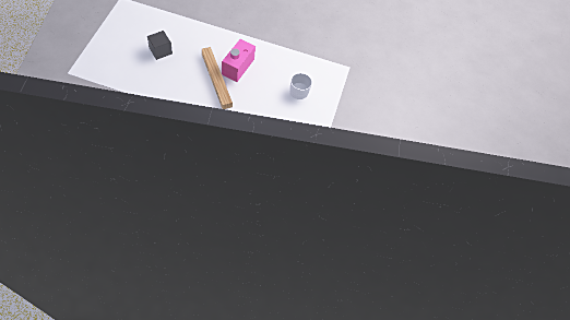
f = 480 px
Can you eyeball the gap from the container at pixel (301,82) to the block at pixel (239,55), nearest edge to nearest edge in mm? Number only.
114

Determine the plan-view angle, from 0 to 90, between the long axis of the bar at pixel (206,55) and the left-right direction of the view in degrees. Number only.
69

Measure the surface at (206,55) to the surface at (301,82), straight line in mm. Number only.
238

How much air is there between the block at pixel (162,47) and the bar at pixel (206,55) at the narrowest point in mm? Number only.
70

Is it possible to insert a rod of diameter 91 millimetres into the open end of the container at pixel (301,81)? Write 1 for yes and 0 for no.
0

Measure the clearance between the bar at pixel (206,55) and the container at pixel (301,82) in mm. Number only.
142

